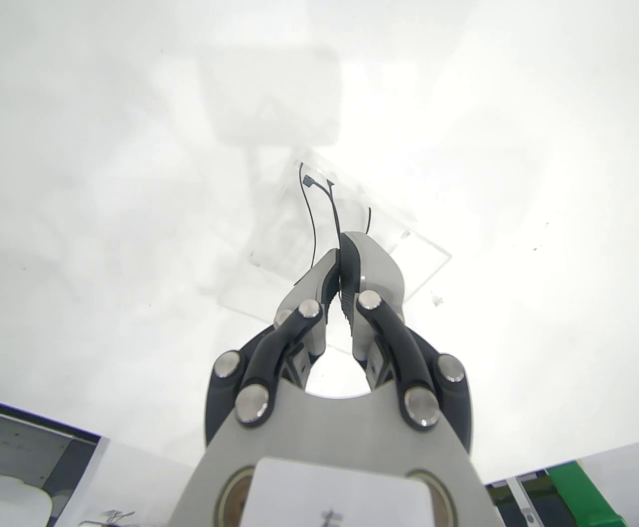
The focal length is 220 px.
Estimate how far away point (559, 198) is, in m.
0.147
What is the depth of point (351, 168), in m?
0.131
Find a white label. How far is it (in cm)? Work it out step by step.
Position in the image: (289, 493)
Edges: (249, 492), (429, 492)
Apparent span = 429 − 249 = 180 px
Actual span ≈ 3.6 cm
Distance = focal length × actual span ÷ apparent span = 220 × 3.6 ÷ 180 = 4.4 cm
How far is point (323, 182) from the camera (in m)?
0.134
